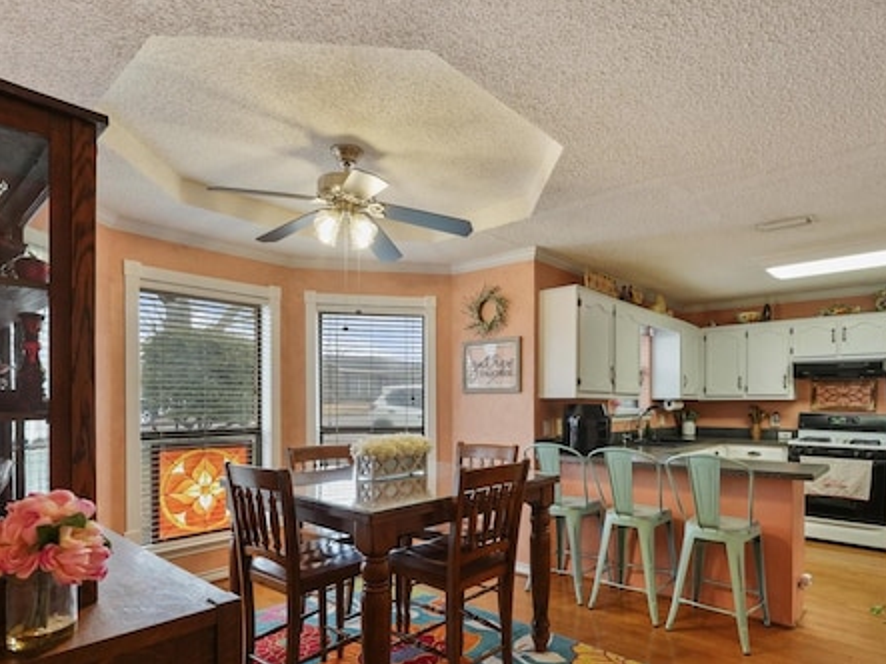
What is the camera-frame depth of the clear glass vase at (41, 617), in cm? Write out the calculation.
Edge pixels: (39, 571), (39, 650)
True span across the view ≈ 13.1 cm
Apparent span = 650 - 571 = 79 px
Focal length ≈ 540 px
Depth = focal length · true span / apparent span = 540 · 13.1 / 79 = 89.5 cm
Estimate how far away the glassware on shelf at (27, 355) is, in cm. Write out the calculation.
Edge pixels: (31, 312), (28, 410)
True span across the view ≈ 18.8 cm
Apparent span = √((31 - 28)² + (410 - 312)²) = 98 px
Depth = focal length · true span / apparent span = 540 · 18.8 / 98 = 103.6 cm
